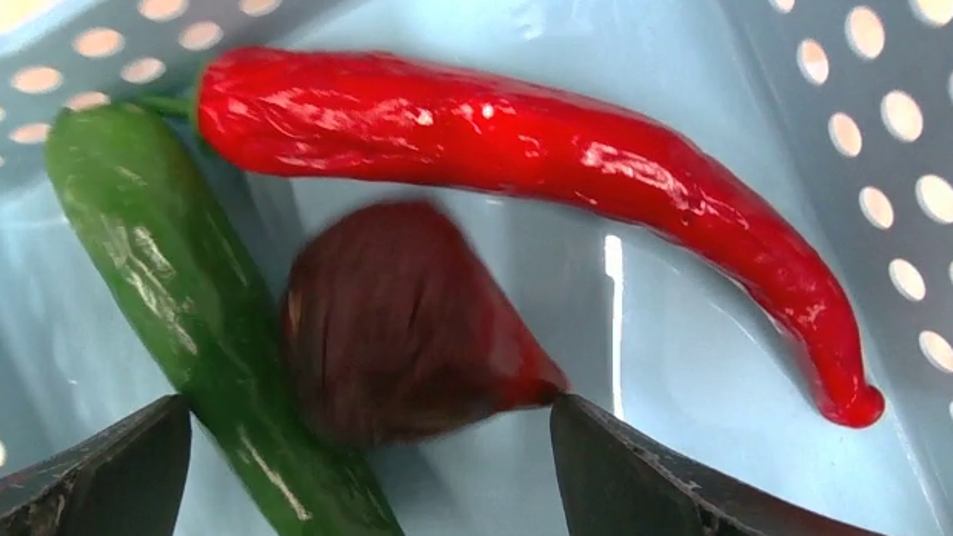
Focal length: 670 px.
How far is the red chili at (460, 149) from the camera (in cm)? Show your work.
Physical size ~ 13.5 cm
Opposite edges: (229, 51), (854, 318)
Size in the image = sqrt((854 - 229)**2 + (318 - 51)**2) = 680 px
Distance = focal length * physical size / size in the image = 670 * 13.5 / 680 = 13.3 cm
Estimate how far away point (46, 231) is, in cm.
17.0
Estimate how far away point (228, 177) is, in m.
0.157
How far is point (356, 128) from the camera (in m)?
0.125
